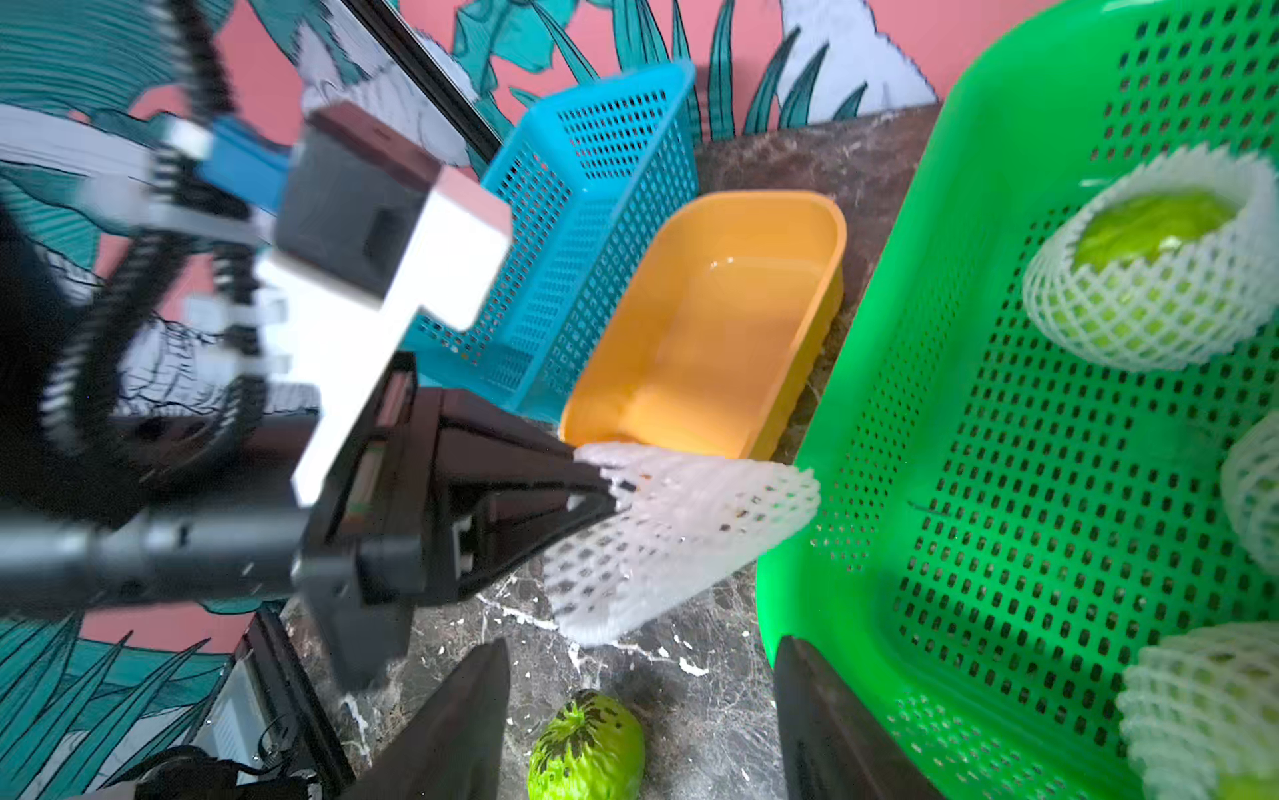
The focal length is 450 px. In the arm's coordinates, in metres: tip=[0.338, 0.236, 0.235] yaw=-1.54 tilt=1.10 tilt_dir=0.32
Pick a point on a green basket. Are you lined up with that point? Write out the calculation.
Green basket: at (1019, 540)
Spot straight below the gripper: (825, 699)
Error right in the picture ≈ 0.112 m
Error up in the picture ≈ 0.066 m
Picture right, in the arm's axes = (cos(yaw), sin(yaw)) = (cos(-1.54), sin(-1.54)) = (0.031, -1.000)
Picture up, in the arm's axes = (-sin(yaw), cos(yaw)) = (1.000, 0.031)
Move = error right × picture right + error up × picture up = 0.112 × (0.031, -1.000) + 0.066 × (1.000, 0.031) = (0.069, -0.110) m
New position = tip + move = (0.338, 0.236) + (0.069, -0.110) = (0.407, 0.126) m
Length of the move = √(0.069² + (-0.110)²) = 0.130 m
Lined up (within 0.02 m)? 0.130 ≥ 0.02, so no
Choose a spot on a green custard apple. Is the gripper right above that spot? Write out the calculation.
Green custard apple: at (588, 751)
Spot straight below the gripper: (825, 699)
Error right in the picture ≈ -0.124 m
Error up in the picture ≈ -0.024 m
Picture right, in the arm's axes = (cos(yaw), sin(yaw)) = (cos(-1.54), sin(-1.54)) = (0.031, -1.000)
Picture up, in the arm's axes = (-sin(yaw), cos(yaw)) = (1.000, 0.031)
Move = error right × picture right + error up × picture up = -0.124 × (0.031, -1.000) + (-0.024) × (1.000, 0.031) = (-0.028, 0.123) m
New position = tip + move = (0.338, 0.236) + (-0.028, 0.123) = (0.310, 0.359) m
Length of the move = √((-0.028)² + 0.123²) = 0.126 m
Lined up (within 0.02 m)? 0.126 ≥ 0.02, so no
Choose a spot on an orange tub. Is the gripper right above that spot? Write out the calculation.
Orange tub: at (699, 368)
Spot straight below the gripper: (825, 699)
Error right in the picture ≈ -0.053 m
Error up in the picture ≈ 0.229 m
Picture right, in the arm's axes = (cos(yaw), sin(yaw)) = (cos(-1.54), sin(-1.54)) = (0.031, -1.000)
Picture up, in the arm's axes = (-sin(yaw), cos(yaw)) = (1.000, 0.031)
Move = error right × picture right + error up × picture up = -0.053 × (0.031, -1.000) + 0.229 × (1.000, 0.031) = (0.227, 0.060) m
New position = tip + move = (0.338, 0.236) + (0.227, 0.060) = (0.565, 0.296) m
Length of the move = √(0.227² + 0.060²) = 0.235 m
Lined up (within 0.02 m)? 0.235 ≥ 0.02, so no
